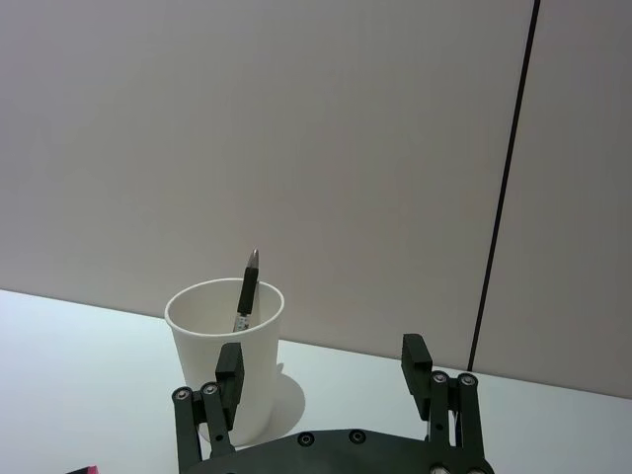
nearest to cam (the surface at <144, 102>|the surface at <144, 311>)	the surface at <144, 102>
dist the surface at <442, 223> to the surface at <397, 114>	4 inches
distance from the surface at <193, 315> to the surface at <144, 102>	9 inches
